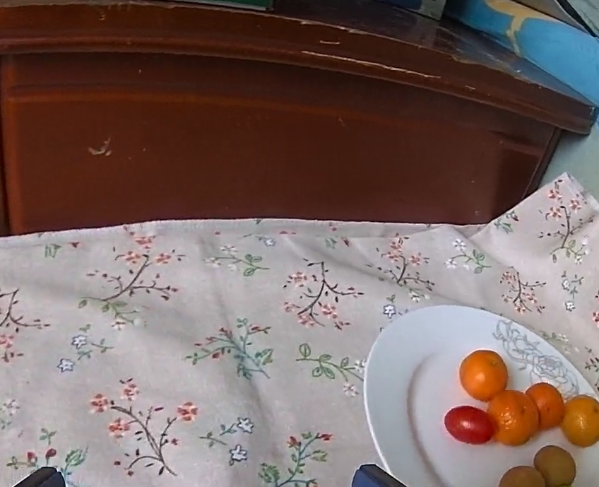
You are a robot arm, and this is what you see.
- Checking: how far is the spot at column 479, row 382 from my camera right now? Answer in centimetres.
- 31 centimetres
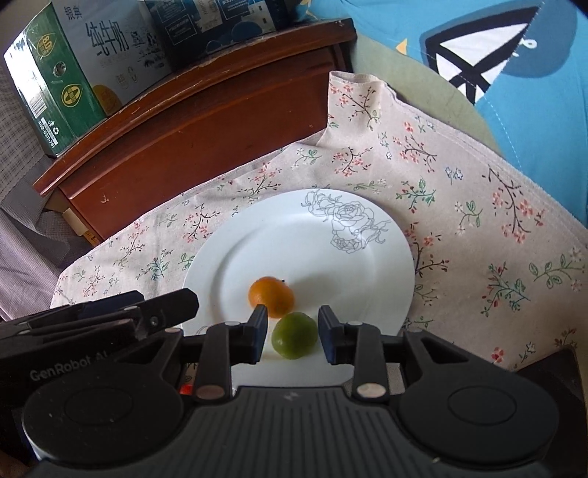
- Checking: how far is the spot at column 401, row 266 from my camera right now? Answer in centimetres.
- 20 centimetres
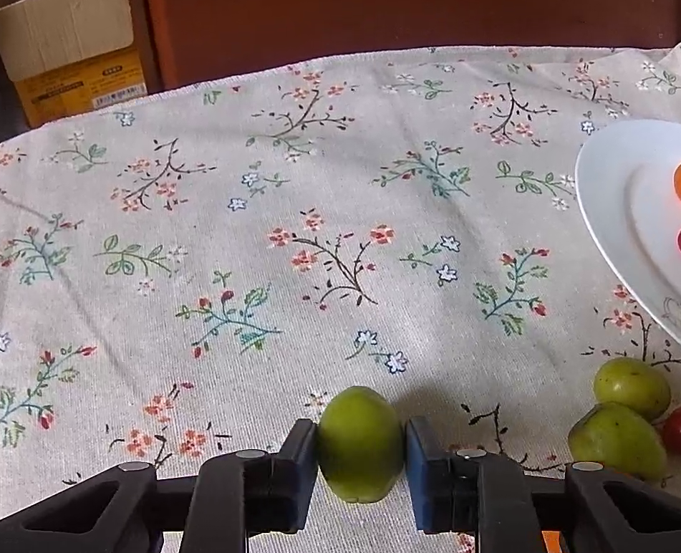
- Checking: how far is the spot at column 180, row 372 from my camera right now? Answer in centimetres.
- 19 centimetres
